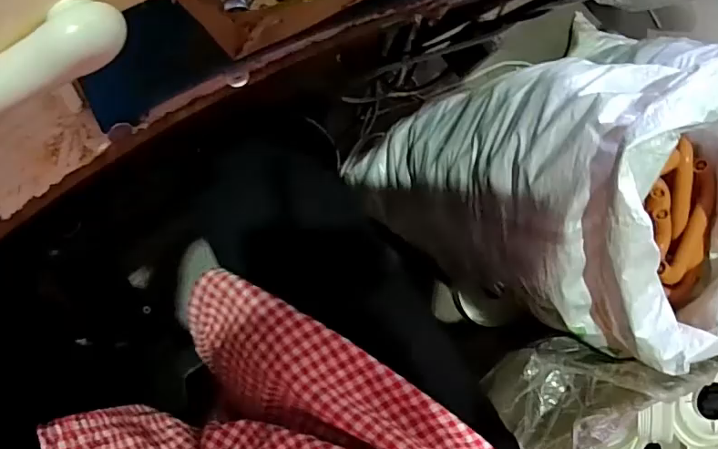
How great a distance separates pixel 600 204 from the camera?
53.8 cm

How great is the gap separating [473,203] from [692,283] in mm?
360

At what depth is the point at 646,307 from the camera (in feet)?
1.763

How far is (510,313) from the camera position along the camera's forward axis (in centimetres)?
108.0

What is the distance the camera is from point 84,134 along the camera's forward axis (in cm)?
30.2

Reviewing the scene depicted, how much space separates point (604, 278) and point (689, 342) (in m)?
0.150

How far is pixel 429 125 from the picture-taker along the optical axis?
872 millimetres

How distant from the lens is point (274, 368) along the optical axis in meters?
0.413

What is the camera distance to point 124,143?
1.017 feet

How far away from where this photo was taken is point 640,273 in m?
0.514

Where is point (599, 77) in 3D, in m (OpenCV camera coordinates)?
(0.281, -0.192, 0.619)

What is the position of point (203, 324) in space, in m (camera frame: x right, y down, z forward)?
(-0.134, 0.082, 0.464)

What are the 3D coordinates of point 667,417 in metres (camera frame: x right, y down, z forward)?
(0.467, 0.265, 0.715)

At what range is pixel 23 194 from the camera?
0.960 feet
